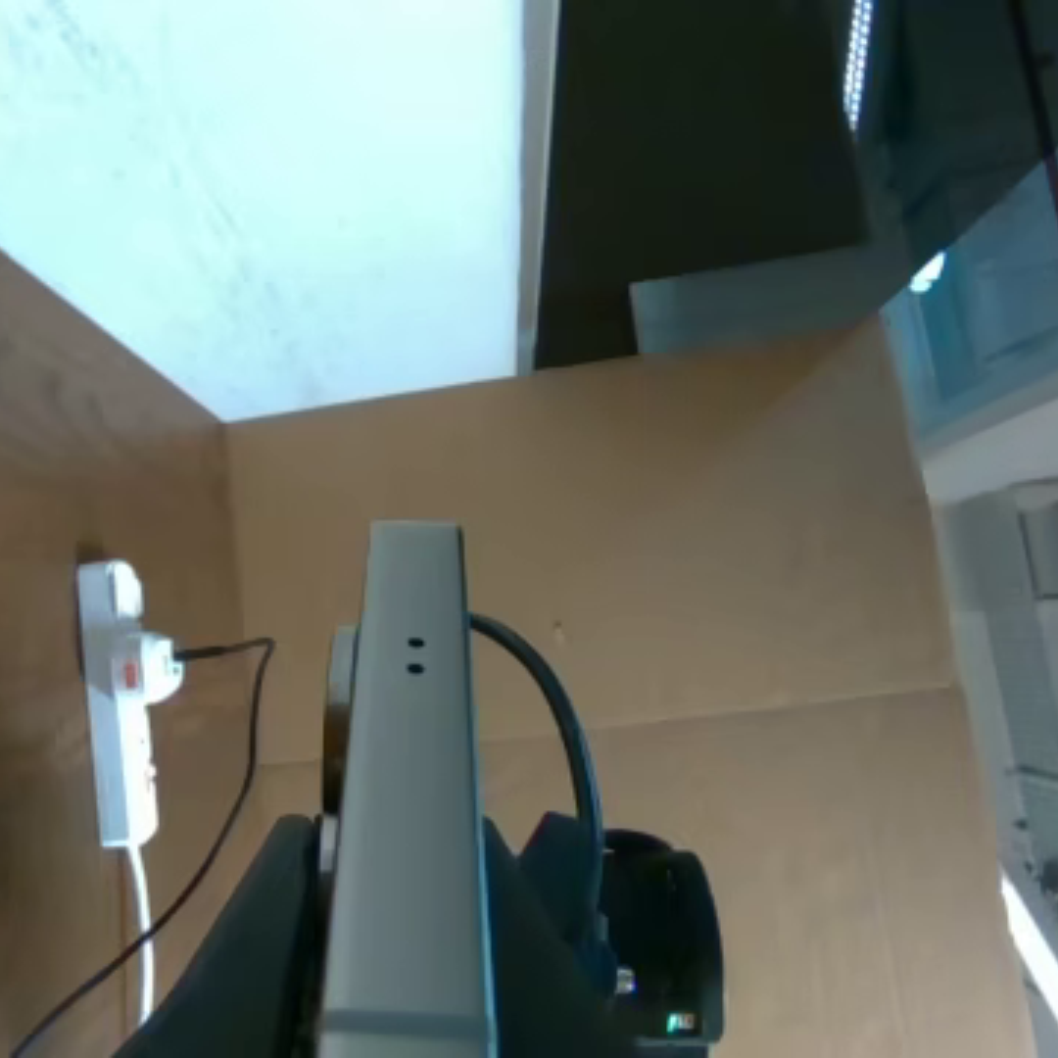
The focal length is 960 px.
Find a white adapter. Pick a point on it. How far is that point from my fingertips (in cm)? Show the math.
Where the fingertips would meet: at (383, 868), depth ≈ 9.5 cm
White adapter: at (133, 671), depth ≈ 67.2 cm
Forward = object depth - fingertip depth = 67.2 - 9.5 = 57.7 cm
Right of the fingertips ≈ -18.1 cm
Down from the fingertips ≈ 6.6 cm
Total distance = √(forward² + right² + down²) = √(57.7² + (-18.1)² + 6.6²) = 60.8 cm
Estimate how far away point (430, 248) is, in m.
0.734
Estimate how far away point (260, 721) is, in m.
1.102
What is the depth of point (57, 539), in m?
0.680
